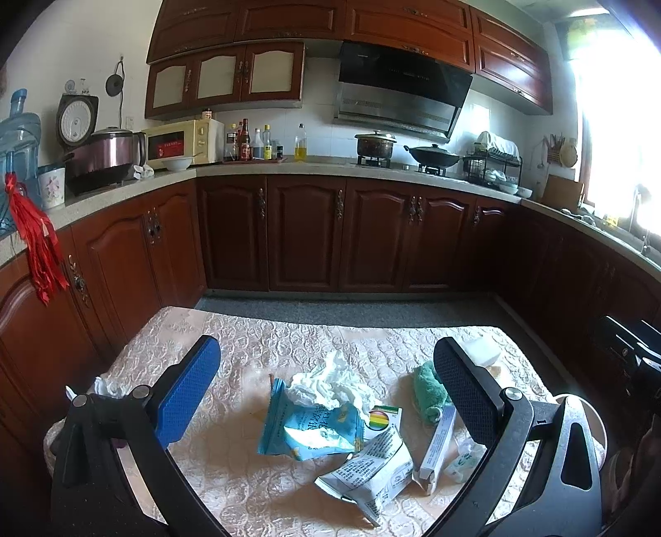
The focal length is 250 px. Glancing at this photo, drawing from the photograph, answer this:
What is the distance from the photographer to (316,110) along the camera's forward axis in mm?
1478

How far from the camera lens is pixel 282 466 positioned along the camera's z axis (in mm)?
253

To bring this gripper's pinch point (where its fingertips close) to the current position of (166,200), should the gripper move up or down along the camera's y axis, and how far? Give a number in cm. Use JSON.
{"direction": "up", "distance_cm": 33.9}

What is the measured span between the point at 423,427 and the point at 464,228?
1355 mm

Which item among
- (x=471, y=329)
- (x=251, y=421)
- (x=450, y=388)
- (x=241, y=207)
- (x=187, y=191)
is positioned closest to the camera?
(x=450, y=388)

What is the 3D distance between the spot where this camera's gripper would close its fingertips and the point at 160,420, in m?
0.091

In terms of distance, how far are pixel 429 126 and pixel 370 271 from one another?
3.765 feet

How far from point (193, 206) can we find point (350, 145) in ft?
3.562

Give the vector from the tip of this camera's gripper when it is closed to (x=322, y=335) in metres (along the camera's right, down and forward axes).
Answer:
(-0.012, 0.096, 0.377)

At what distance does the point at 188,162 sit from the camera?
3.742 ft

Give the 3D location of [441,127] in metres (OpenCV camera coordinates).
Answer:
(0.824, -1.045, 1.512)

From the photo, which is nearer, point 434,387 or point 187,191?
point 434,387

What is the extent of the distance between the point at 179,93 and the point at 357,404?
179.4cm

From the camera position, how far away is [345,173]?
119.9cm

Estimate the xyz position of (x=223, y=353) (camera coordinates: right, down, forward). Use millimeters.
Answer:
(-195, 153, 430)

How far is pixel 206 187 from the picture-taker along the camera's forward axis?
116.8cm

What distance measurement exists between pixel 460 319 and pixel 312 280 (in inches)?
36.88

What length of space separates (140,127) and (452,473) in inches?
80.88

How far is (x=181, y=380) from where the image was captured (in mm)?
74

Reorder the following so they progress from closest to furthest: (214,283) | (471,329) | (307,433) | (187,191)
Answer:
(307,433) → (471,329) → (187,191) → (214,283)

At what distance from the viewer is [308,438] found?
23.4 centimetres

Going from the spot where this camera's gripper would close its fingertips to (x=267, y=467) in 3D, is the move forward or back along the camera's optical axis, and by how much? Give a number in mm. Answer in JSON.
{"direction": "forward", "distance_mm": 118}

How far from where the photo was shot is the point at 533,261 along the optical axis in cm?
121.0

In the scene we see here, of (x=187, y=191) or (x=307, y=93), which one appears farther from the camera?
(x=307, y=93)

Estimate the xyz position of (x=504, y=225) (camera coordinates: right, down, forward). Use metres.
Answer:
(1.171, -0.304, 1.381)

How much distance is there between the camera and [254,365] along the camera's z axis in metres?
0.416

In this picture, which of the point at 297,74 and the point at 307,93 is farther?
the point at 307,93
